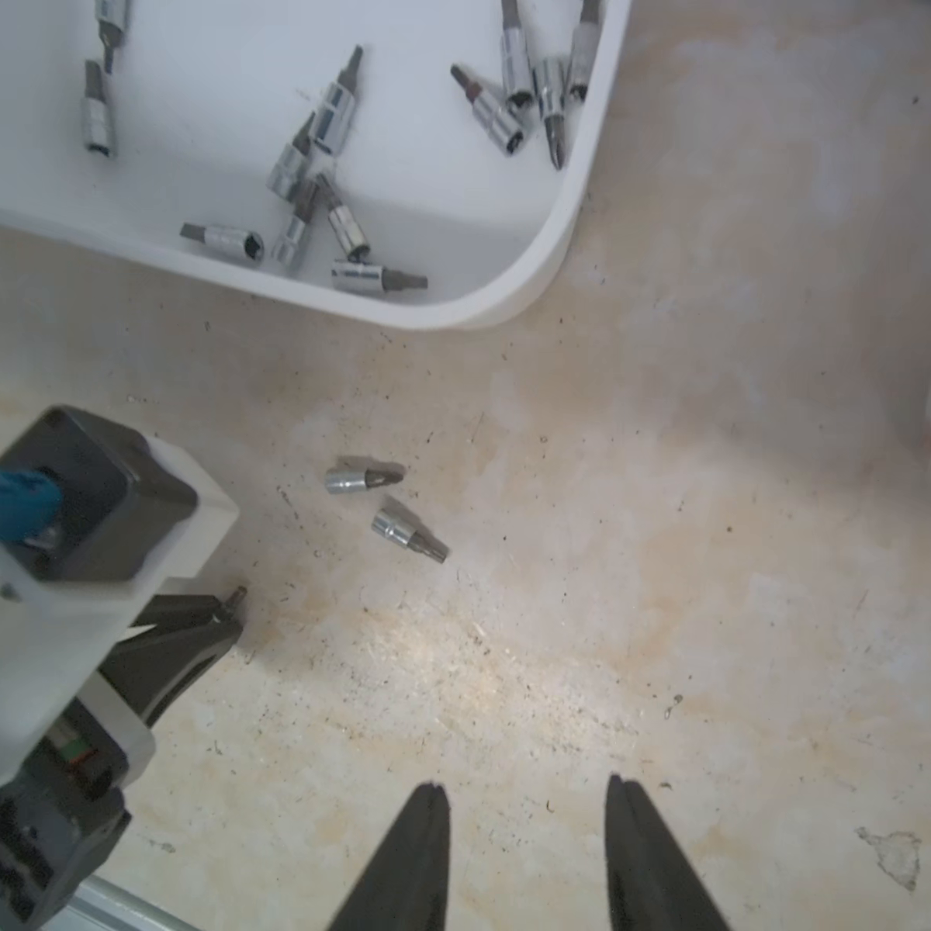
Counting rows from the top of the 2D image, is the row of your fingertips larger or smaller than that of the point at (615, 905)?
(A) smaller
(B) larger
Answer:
(A)
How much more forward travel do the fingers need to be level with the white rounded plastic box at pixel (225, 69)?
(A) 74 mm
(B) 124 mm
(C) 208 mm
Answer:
(C)
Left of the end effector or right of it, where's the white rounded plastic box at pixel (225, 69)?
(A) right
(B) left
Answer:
(B)
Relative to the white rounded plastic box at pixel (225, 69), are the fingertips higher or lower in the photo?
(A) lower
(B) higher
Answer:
(A)
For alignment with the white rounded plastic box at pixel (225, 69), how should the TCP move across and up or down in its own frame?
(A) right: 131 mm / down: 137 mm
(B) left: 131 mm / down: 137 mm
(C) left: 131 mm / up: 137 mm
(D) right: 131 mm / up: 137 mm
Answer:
(C)
